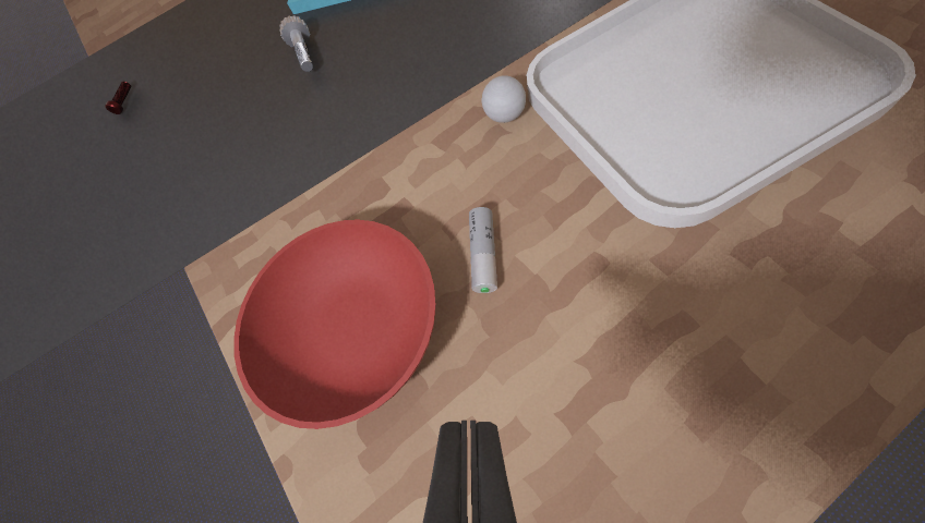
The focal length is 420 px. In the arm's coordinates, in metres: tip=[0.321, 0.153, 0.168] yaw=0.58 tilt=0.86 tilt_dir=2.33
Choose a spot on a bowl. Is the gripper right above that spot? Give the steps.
Bowl: at (334, 324)
Going straight down, the gripper lands at: (512, 442)
Error right in the picture ≈ -0.101 m
Error up in the picture ≈ 0.065 m
Picture right, in the arm's axes = (cos(yaw), sin(yaw)) = (cos(0.58), sin(0.58)) = (0.836, 0.548)
Picture up, in the arm's axes = (-sin(yaw), cos(yaw)) = (-0.548, 0.836)
Move = error right × picture right + error up × picture up = -0.101 × (0.836, 0.548) + 0.065 × (-0.548, 0.836) = (-0.120, -0.001) m
Goal = tip + move = (0.321, 0.153) + (-0.120, -0.001) = (0.201, 0.152) m
Length of the move = √((-0.120)² + (-0.001)²) = 0.120 m
Lined up (within 0.02 m)? 0.120 ≥ 0.02, so no
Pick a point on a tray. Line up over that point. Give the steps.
Tray: at (711, 97)
Going straight down, the gripper lands at: (512, 442)
Error right in the picture ≈ 0.135 m
Error up in the picture ≈ 0.196 m
Picture right, in the arm's axes = (cos(yaw), sin(yaw)) = (cos(0.58), sin(0.58)) = (0.836, 0.548)
Picture up, in the arm's axes = (-sin(yaw), cos(yaw)) = (-0.548, 0.836)
Move = error right × picture right + error up × picture up = 0.135 × (0.836, 0.548) + 0.196 × (-0.548, 0.836) = (0.005, 0.238) m
Goal = tip + move = (0.321, 0.153) + (0.005, 0.238) = (0.326, 0.391) m
Length of the move = √(0.005² + 0.238²) = 0.238 m
Lined up before moving (within 0.02 m)? 0.238 ≥ 0.02, so no
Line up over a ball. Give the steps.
Ball: at (503, 99)
Going straight down, the gripper lands at: (512, 442)
Error right in the picture ≈ 0.008 m (measured in the arm's xy plane; from this camera angle, the point appears left of the landing spot)
Error up in the picture ≈ 0.199 m
Picture right, in the arm's axes = (cos(yaw), sin(yaw)) = (cos(0.58), sin(0.58)) = (0.836, 0.548)
Picture up, in the arm's axes = (-sin(yaw), cos(yaw)) = (-0.548, 0.836)
Move = error right × picture right + error up × picture up = 0.008 × (0.836, 0.548) + 0.199 × (-0.548, 0.836) = (-0.102, 0.171) m
Goal = tip + move = (0.321, 0.153) + (-0.102, 0.171) = (0.219, 0.324) m
Length of the move = √((-0.102)² + 0.171²) = 0.199 m
Lined up before moving (within 0.02 m)? 0.199 ≥ 0.02, so no
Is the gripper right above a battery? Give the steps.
Battery: at (482, 251)
Going straight down, the gripper lands at: (512, 442)
Error right in the picture ≈ -0.010 m
Error up in the picture ≈ 0.099 m
Picture right, in the arm's axes = (cos(yaw), sin(yaw)) = (cos(0.58), sin(0.58)) = (0.836, 0.548)
Picture up, in the arm's axes = (-sin(yaw), cos(yaw)) = (-0.548, 0.836)
Move = error right × picture right + error up × picture up = -0.010 × (0.836, 0.548) + 0.099 × (-0.548, 0.836) = (-0.063, 0.077) m
Goal = tip + move = (0.321, 0.153) + (-0.063, 0.077) = (0.258, 0.230) m
Length of the move = √((-0.063)² + 0.077²) = 0.099 m
Lined up (within 0.02 m)? 0.099 ≥ 0.02, so no
